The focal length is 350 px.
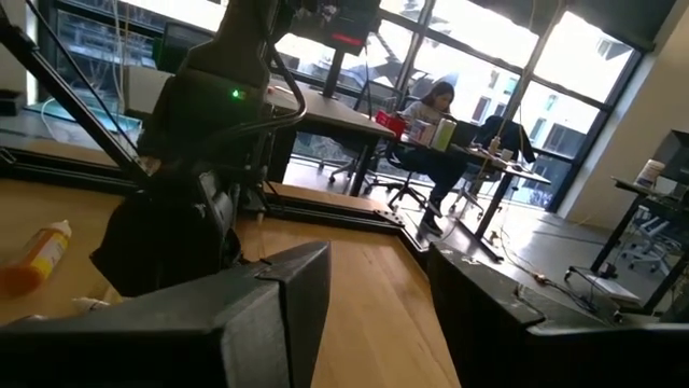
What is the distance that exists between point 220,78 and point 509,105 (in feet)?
14.019

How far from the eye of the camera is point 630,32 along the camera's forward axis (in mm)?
3926

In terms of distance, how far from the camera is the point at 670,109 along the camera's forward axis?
422.7 cm

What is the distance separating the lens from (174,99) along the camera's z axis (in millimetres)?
235

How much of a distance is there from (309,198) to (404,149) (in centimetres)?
225.5

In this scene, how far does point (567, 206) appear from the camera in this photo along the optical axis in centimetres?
464.6

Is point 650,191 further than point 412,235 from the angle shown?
Yes

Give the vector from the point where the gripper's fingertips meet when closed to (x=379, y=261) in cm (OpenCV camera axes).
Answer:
(4.3, 10.9, 55.1)

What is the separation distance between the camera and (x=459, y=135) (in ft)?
8.852

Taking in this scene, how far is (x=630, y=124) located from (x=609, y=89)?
0.494 meters

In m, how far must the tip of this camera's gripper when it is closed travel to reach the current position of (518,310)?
0.050

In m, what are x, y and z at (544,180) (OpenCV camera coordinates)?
(1.646, -0.109, 2.968)

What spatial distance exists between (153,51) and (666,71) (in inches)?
217.88

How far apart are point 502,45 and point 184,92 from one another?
163.02 inches

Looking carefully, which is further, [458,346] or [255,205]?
[255,205]

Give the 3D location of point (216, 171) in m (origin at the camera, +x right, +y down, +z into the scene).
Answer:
(-0.090, -0.014, 0.233)

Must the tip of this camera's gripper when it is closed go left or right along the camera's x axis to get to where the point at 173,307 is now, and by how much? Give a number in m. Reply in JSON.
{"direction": "left", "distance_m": 0.038}

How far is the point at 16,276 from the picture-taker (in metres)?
0.345

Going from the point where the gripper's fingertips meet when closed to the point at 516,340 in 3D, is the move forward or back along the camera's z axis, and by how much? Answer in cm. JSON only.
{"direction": "back", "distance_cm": 4.9}

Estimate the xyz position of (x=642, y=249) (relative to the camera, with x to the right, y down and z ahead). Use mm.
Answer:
(3041, 588, 3618)

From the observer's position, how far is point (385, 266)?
2.134 ft

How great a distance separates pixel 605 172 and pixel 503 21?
2439 millimetres

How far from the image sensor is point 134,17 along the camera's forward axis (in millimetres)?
2984

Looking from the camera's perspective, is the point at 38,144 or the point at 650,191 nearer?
the point at 38,144

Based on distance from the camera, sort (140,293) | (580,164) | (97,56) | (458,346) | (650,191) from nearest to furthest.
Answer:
(458,346), (140,293), (650,191), (97,56), (580,164)

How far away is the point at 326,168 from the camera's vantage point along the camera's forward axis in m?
3.616

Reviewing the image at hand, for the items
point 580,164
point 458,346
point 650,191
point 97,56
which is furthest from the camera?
point 580,164
